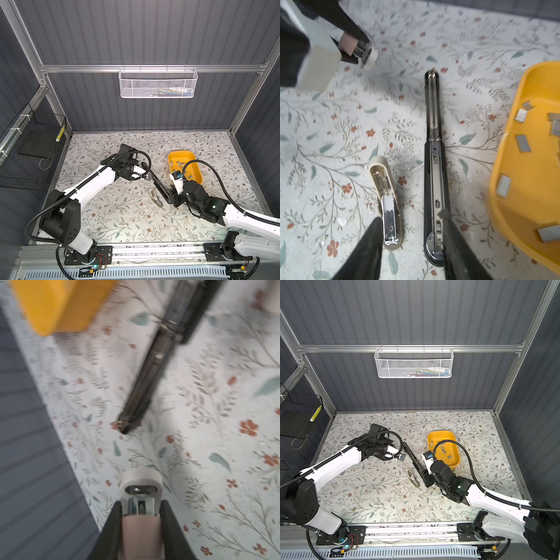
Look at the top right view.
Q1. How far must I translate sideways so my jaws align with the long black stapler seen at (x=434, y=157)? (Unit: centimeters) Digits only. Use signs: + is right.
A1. 3.2

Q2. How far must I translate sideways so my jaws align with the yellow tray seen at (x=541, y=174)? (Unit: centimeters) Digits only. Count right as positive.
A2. 18.0

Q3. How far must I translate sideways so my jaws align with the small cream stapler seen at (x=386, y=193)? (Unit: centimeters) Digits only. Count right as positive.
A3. -3.4

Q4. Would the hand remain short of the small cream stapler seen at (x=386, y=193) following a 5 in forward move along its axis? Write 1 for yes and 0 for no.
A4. 0

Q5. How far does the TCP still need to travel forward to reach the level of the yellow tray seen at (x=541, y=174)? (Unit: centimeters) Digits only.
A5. 10.8

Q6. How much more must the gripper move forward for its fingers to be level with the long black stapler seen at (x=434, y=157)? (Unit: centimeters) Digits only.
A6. 12.5

